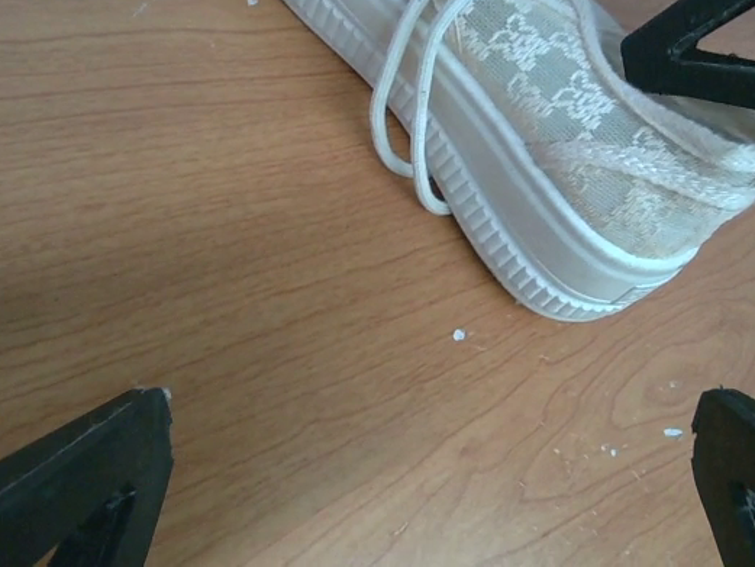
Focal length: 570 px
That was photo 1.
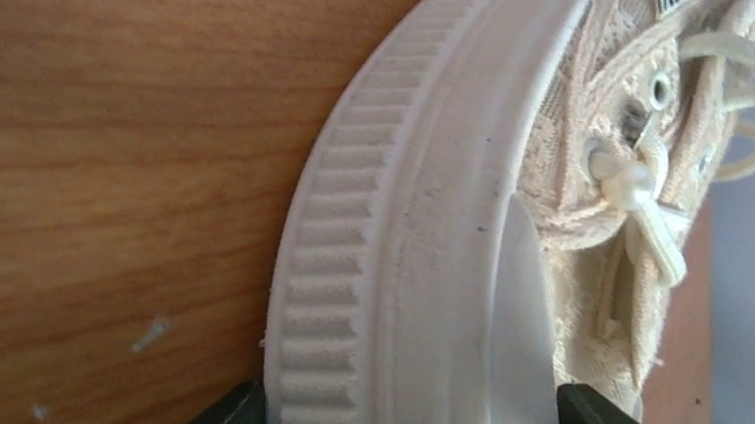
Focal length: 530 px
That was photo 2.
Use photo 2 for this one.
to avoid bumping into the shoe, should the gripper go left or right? left
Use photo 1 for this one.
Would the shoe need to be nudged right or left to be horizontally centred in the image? left
